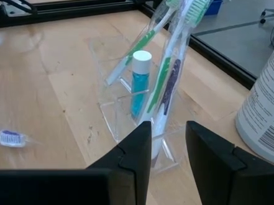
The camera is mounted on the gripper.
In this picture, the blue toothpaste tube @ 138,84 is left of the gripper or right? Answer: That's left.
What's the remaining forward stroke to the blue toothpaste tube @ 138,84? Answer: 13.8 cm along the approach axis.
